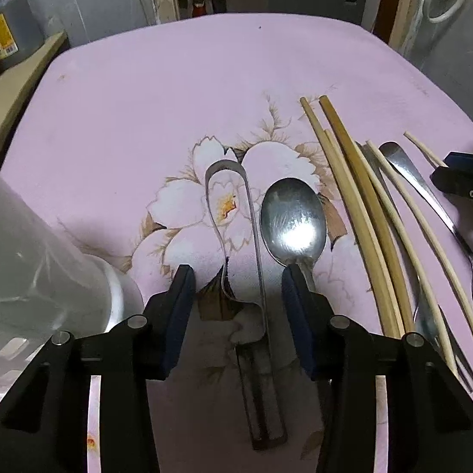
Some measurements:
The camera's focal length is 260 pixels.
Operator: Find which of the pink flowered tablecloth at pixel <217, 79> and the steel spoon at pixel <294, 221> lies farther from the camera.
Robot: the pink flowered tablecloth
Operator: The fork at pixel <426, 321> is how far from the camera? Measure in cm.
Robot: 10.7 centimeters
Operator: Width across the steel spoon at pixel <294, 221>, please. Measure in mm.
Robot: 35 millimeters
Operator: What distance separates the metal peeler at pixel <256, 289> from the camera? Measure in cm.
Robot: 12.1 centimeters
